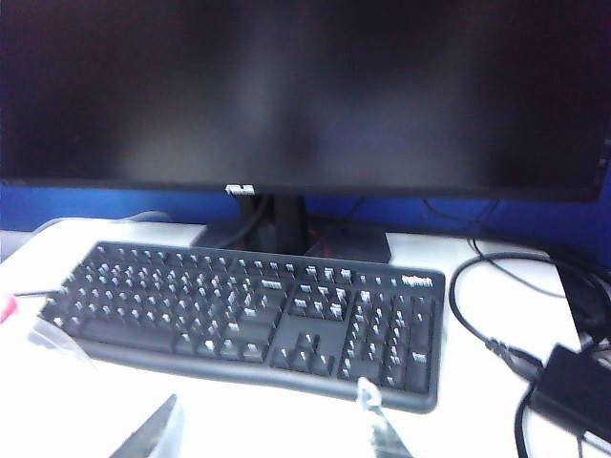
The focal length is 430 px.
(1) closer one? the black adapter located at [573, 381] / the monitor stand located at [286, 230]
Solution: black adapter
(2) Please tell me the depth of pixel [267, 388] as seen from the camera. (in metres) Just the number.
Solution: 0.398
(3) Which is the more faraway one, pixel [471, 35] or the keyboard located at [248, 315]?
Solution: keyboard located at [248, 315]
